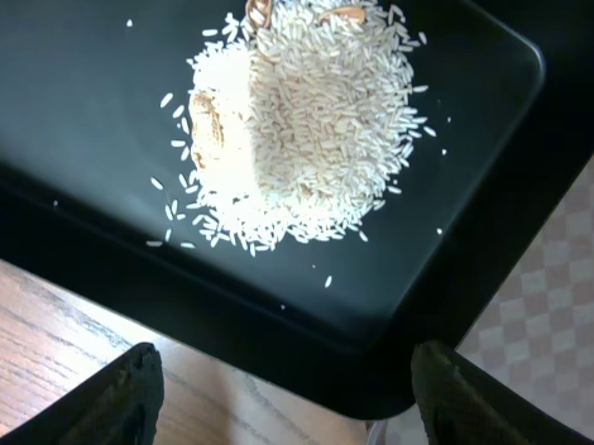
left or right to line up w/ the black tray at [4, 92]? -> Relative to my fingers, the black tray at [4, 92] is on my left.
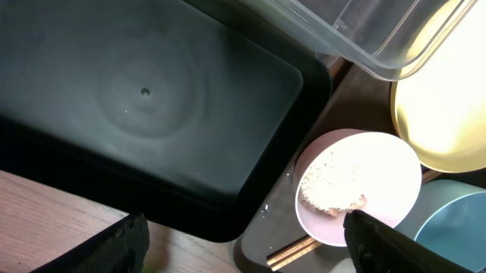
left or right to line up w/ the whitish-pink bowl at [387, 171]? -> Relative to my fingers, the whitish-pink bowl at [387, 171] is on my right.
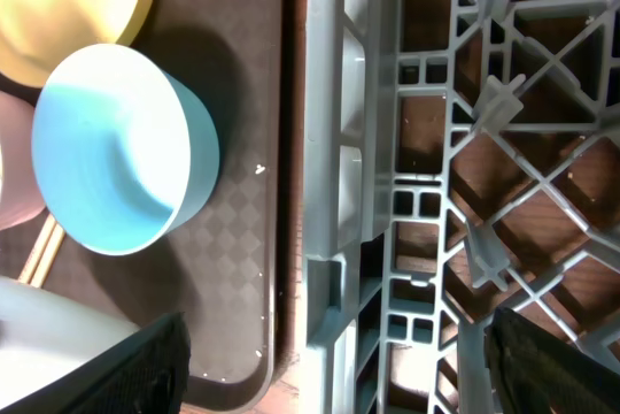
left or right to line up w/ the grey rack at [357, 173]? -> Relative to my fingers, the grey rack at [357, 173] is on my right.
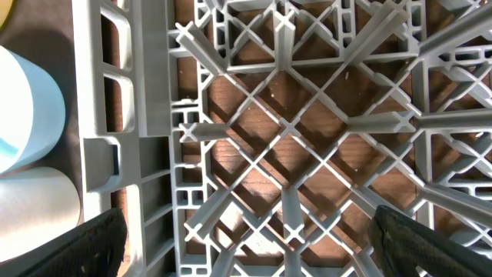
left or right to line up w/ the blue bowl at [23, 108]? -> Relative to my fingers, the blue bowl at [23, 108] is on my left.
